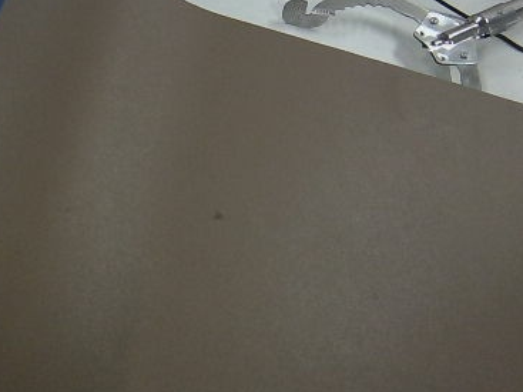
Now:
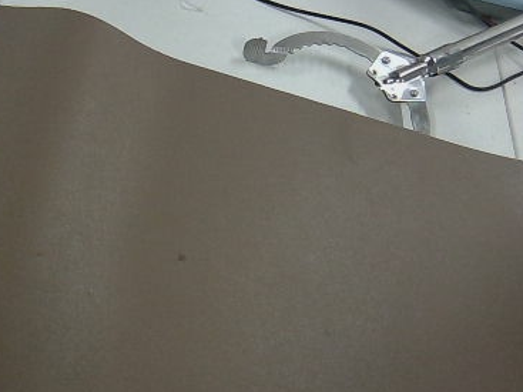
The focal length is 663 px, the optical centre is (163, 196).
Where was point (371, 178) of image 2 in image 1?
[421, 136]
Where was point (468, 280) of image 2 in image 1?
out of view
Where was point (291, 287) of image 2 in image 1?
[336, 247]
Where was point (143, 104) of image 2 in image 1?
[177, 58]
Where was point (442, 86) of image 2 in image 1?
[494, 48]
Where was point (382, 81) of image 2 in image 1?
[430, 43]
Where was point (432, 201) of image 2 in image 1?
[488, 160]
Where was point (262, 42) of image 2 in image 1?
[303, 3]
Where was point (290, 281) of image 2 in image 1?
[334, 241]
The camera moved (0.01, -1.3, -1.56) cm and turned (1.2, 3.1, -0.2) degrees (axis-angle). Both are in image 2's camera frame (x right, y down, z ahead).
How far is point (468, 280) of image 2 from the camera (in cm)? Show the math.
Match in image 1: out of view, so can't triangulate
Estimated depth ≈ 32.1 cm
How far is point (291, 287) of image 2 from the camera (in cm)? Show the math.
Match in image 1: (336, 247)
Lens distortion: small
Without the rotation = (336, 247) rotated by (-1.2, -3.1, 0.2) degrees = (298, 261)
Shift in y = 261 − 287 = -26 px
Pixels from centre = 261 − 196 = 65 px
Depth = (focal length × move down − pixels from centre × move ahead) / shift = (663 × (-1.3) − 65 × (-1.56)) / (-26) = (-861.9 − (-101.4)) / (-26) = -760.5 / (-26) = 29.2 cm
